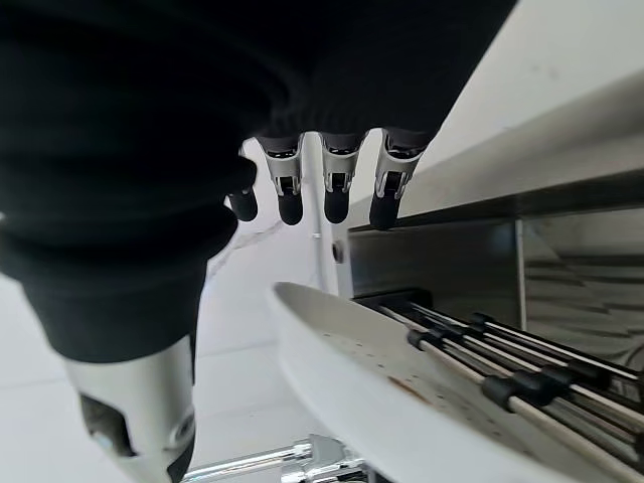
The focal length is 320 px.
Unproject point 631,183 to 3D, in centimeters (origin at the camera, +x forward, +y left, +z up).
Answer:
(10.3, -10.7, 2.5)

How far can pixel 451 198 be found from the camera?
17.0cm

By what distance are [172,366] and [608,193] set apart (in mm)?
171

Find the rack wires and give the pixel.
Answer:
(502, 387)

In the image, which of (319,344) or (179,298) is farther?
(319,344)

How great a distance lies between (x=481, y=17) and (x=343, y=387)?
115 millimetres

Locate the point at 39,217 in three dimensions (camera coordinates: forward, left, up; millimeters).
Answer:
(45, 38, 6)

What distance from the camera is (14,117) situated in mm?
38

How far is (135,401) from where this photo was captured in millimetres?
64

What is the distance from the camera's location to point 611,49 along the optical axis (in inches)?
3.57

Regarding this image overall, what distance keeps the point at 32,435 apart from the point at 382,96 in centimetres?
74.4

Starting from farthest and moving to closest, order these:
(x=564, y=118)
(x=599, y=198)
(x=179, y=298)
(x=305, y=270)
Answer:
(x=305, y=270) > (x=599, y=198) > (x=564, y=118) > (x=179, y=298)

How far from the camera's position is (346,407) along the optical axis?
0.401 ft

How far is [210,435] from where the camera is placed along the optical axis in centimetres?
52.7

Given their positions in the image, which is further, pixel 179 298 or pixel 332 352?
pixel 332 352

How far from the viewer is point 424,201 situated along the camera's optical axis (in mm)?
202

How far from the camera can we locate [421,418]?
109mm
